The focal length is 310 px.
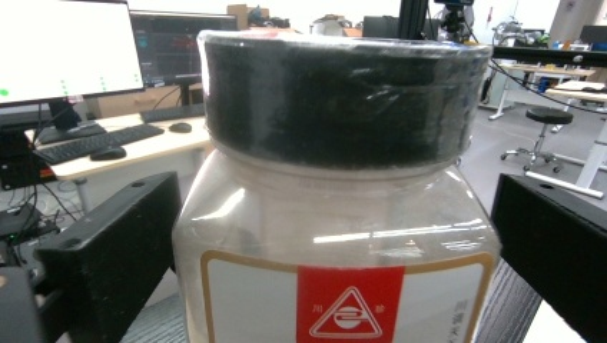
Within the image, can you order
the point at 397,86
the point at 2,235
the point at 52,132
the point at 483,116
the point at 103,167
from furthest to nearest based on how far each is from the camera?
1. the point at 483,116
2. the point at 52,132
3. the point at 2,235
4. the point at 103,167
5. the point at 397,86

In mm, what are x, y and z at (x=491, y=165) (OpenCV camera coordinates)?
(1687, -62, 2777)

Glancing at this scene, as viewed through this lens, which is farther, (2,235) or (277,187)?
(2,235)

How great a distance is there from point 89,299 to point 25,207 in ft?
5.371

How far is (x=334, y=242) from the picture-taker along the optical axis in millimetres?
50

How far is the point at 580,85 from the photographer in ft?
8.200

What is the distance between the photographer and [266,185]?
6.1 cm

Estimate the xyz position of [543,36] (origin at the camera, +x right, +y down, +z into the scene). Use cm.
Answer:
(343.6, -195.0, 442.5)

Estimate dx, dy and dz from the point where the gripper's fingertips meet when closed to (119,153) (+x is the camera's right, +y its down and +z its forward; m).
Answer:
(-0.654, -0.072, 0.966)

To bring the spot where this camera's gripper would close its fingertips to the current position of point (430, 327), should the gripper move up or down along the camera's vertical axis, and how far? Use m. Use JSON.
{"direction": "down", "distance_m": 0.024}

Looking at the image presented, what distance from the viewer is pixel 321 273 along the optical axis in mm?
46

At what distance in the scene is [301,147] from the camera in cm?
5.6

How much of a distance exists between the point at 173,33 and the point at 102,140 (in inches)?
23.32

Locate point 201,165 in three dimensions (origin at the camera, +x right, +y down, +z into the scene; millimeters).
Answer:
(-561, -38, 1696)

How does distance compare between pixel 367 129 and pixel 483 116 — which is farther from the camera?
pixel 483 116

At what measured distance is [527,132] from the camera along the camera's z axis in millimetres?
3682

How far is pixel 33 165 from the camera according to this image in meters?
2.077

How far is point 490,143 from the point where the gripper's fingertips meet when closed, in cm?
375.8

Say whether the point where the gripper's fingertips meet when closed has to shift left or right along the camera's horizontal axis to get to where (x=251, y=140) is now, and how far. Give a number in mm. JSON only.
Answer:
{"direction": "left", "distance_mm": 20}

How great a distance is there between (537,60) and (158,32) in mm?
1459

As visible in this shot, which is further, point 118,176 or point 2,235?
point 118,176

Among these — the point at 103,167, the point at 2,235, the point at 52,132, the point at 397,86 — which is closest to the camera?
the point at 397,86

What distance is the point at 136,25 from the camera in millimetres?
1309

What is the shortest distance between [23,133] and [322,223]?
267.1 centimetres

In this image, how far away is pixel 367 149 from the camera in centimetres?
5.5

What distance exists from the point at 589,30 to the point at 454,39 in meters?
6.179

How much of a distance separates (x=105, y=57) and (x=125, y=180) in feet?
1.887
